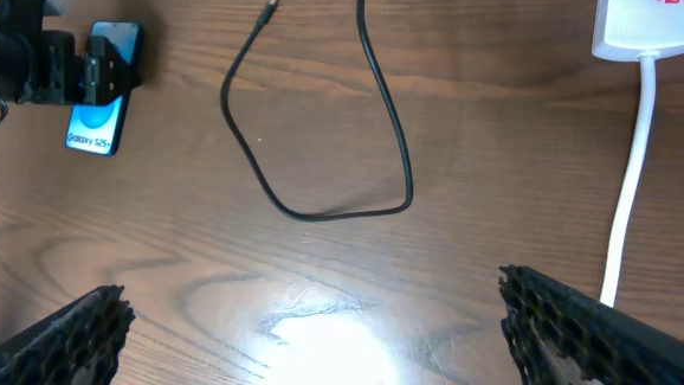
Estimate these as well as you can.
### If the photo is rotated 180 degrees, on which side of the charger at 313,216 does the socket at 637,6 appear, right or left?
left

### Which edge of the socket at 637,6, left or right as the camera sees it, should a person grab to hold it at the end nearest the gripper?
left

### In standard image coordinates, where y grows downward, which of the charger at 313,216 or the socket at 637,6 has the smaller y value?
the socket

